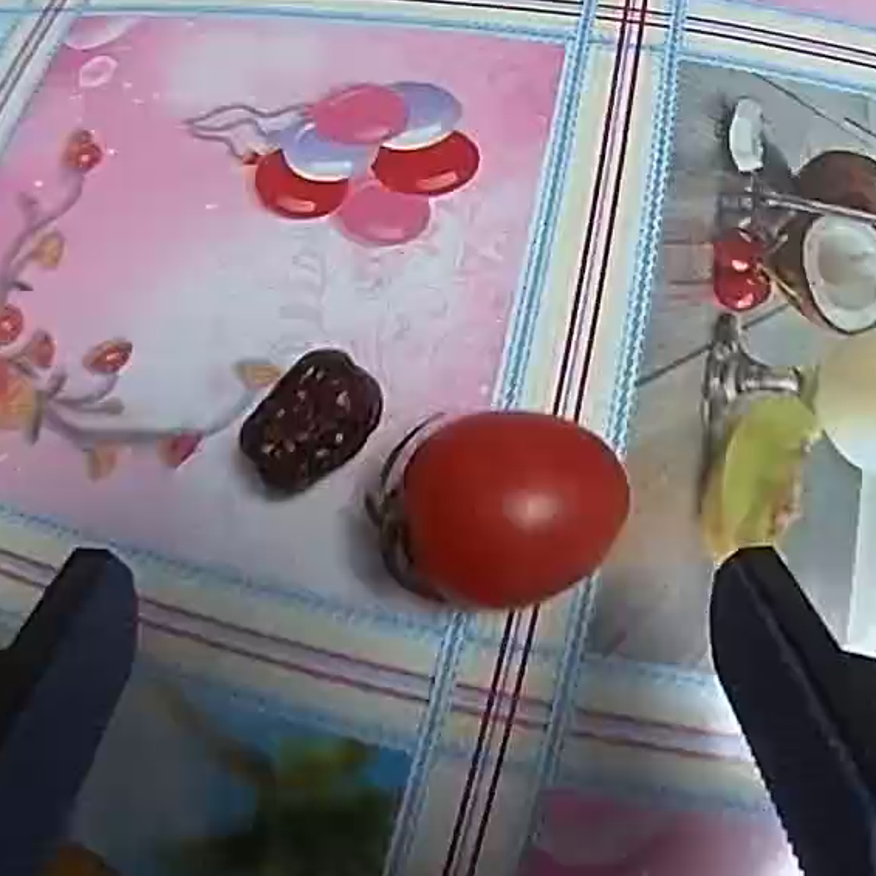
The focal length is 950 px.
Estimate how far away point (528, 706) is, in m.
0.14
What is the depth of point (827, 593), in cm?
14.1
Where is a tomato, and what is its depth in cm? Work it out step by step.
Position in the image: (509, 505)
Opposite edges: (379, 509), (629, 509)
Apparent span = 629 - 379 = 250 px
Real span ≈ 3.7 cm
Distance from the camera = focal length · real span / apparent span = 950 · 3.7 / 250 = 14.1 cm
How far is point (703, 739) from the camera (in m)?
0.14
